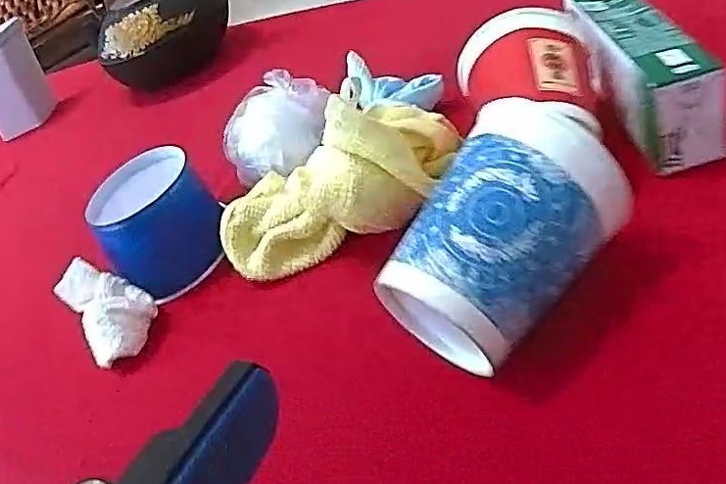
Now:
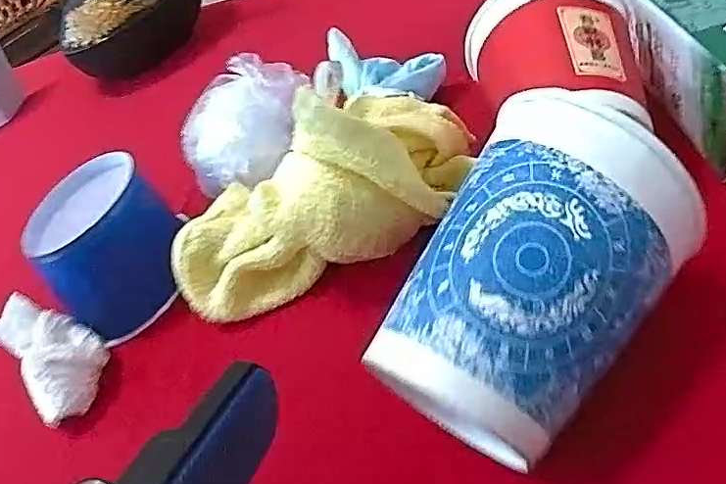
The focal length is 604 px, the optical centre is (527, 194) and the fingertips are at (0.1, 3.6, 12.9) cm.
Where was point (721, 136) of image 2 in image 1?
[654, 138]
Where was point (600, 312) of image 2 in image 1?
[544, 253]
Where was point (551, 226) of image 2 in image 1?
[510, 191]
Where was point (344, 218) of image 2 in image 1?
[361, 196]
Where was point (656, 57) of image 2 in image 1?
[609, 76]
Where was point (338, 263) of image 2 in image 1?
[354, 232]
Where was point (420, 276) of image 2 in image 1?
[417, 227]
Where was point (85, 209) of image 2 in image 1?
[143, 189]
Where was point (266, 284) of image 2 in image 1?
[296, 250]
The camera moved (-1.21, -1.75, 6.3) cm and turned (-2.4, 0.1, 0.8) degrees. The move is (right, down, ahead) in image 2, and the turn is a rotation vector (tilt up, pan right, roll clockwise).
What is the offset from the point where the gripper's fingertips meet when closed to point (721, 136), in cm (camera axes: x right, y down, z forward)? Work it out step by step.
Same point in image 1: (654, 138)
Lens distortion: small
With the camera's turn undone = (654, 138) rotated by (2.4, -0.1, -0.8) degrees = (653, 111)
Shift in x = 653 − 721 = -68 px
Pixels from centre = 653 − 527 = 126 px
Depth = (focal length × move right − pixels from centre × move ahead) / shift = (604 × (-1.21) − 126 × 6.3) / (-68) = (-730.84 − 793.8) / (-68) = -1524.64 / (-68) = 22.4 cm
Right of the camera ≈ 7.5 cm
Down from the camera ≈ -2.2 cm
Offset = (right, down, depth) − fingertips = (7.5, -2.2, 22.4) − (0.1, 3.6, 12.9) = (7.4, -5.8, 9.5) cm
Between the fingers? no
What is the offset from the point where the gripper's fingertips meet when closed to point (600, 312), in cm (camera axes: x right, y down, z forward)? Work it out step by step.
Same point in image 1: (544, 253)
Lens distortion: small
With the camera's turn undone = (544, 253) rotated by (2.4, -0.1, -0.8) degrees = (544, 227)
Shift in y = 227 − 312 = -85 px
Pixels from centre = 227 − 194 = 33 px
Depth = (focal length × move down − pixels from centre × move ahead) / shift = (604 × (-1.75) − 33 × 6.3) / (-85) = (-1057 − 207.9) / (-85) = -1264.9 / (-85) = 14.9 cm
Right of the camera = (x − centre x) × depth / focal length = (600 − 527) × 14.9 / 604 = 1.8 cm
Down from the camera = (y − centre y) × depth / focal length = (312 − 194) × 14.9 / 604 = 2.9 cm
Offset = (right, down, depth) − fingertips = (1.8, 2.9, 14.9) − (0.1, 3.6, 12.9) = (1.7, -0.7, 2.0) cm
Between the fingers? no
